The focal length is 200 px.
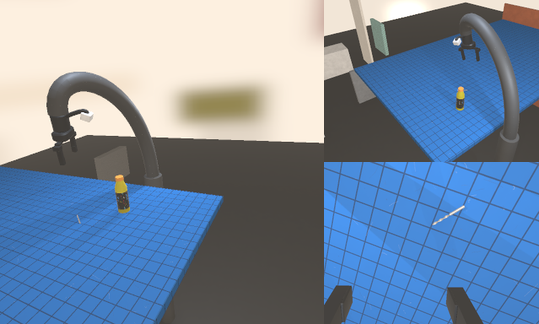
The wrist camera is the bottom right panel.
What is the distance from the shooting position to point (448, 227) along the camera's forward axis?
38.3 centimetres

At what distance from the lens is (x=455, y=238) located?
390 millimetres

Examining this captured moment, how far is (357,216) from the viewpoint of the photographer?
38.6 centimetres

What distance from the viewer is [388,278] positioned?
438mm

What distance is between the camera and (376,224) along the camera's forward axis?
390 millimetres

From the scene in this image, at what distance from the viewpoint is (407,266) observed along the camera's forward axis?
42.2 cm

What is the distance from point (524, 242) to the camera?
1.262ft

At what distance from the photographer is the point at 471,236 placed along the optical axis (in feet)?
1.269

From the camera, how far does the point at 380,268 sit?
16.89 inches
